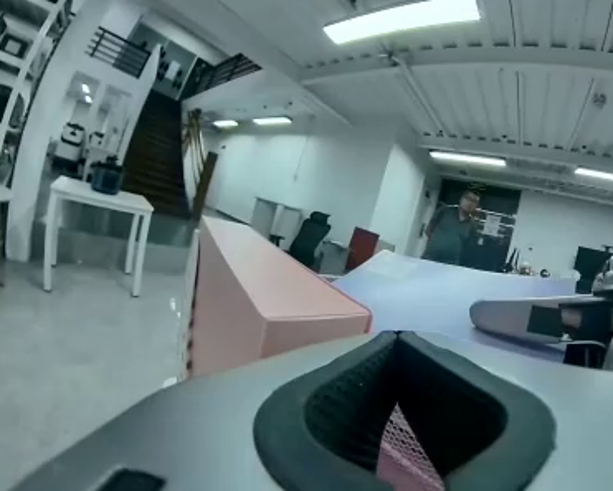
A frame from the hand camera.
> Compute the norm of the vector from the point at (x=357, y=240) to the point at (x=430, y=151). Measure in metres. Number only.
1.856
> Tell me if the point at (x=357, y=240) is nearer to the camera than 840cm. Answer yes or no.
Yes.
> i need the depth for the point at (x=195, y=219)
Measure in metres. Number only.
4.642
